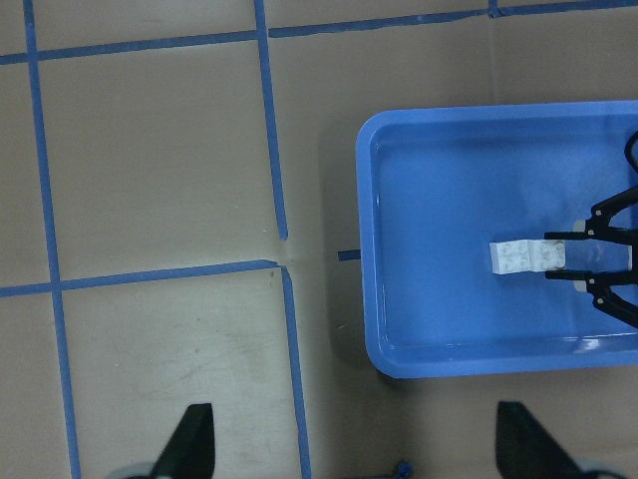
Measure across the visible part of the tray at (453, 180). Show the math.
Physical span ≈ 26.6 cm
Opposite edges: (495, 106), (508, 371)
Span in the image = sqrt((508 - 495)^2 + (371 - 106)^2) = 265 px
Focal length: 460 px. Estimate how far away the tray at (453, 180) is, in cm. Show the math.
Distance = focal length * physical span / span in the image = 460 * 26.6 / 265 = 46.2 cm
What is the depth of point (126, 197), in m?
0.486
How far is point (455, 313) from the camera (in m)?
0.490
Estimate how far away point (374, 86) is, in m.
0.488
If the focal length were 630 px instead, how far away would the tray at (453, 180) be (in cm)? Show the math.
Distance = focal length * physical span / span in the image = 630 * 26.6 / 265 = 63.2 cm
